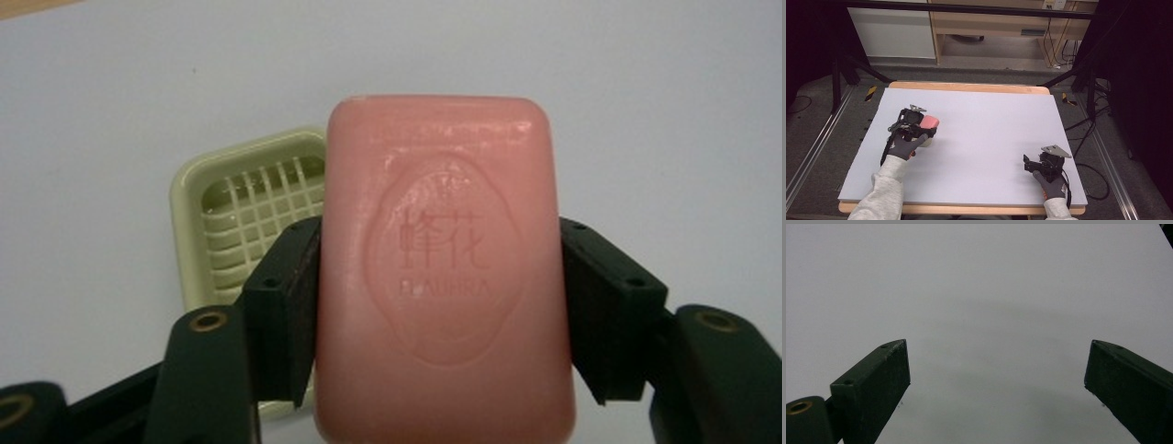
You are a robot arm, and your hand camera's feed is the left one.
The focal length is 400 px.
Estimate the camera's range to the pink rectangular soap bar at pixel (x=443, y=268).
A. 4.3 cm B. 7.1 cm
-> B. 7.1 cm
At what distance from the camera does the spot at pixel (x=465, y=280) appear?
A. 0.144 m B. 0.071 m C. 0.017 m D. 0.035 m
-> B. 0.071 m
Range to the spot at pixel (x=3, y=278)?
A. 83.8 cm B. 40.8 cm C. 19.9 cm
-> C. 19.9 cm
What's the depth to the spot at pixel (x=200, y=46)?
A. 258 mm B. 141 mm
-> A. 258 mm
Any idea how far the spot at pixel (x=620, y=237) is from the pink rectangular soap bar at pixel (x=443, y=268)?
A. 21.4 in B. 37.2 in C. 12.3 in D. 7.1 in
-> D. 7.1 in
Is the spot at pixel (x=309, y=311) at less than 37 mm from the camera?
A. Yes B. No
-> B. No
